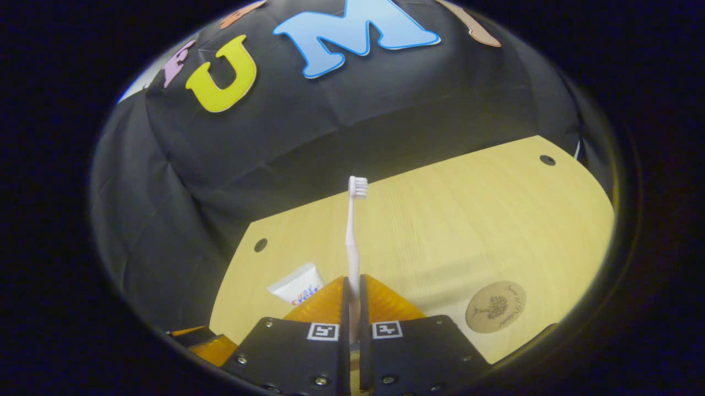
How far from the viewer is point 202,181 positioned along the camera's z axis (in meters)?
0.522

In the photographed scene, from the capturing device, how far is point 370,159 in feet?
1.497

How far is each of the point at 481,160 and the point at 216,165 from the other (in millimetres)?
841

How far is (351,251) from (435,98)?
42.3cm

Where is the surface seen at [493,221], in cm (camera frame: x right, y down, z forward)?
(24.8, 3.8, 24.0)

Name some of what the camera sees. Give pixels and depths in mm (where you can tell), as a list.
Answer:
- desktop [468, 209]: 288 mm
- coaster [495, 307]
- toothbrush [353, 242]
- toothpaste [297, 284]: 133 mm

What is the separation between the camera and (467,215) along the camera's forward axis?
280 mm

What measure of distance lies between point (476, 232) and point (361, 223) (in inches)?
9.30

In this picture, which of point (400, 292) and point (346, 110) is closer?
point (400, 292)

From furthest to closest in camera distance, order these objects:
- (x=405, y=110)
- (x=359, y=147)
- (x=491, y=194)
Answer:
(x=359, y=147), (x=405, y=110), (x=491, y=194)

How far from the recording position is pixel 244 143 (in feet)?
1.412

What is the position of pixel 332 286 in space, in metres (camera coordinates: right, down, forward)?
(-0.015, 0.073, 0.120)

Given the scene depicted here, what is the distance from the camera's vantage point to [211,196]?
1.875 ft

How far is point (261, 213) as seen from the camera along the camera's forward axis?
62.3cm

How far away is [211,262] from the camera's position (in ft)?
2.409

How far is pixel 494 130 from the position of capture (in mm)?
348

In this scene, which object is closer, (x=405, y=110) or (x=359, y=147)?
(x=405, y=110)

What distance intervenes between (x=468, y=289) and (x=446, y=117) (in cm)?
42.4
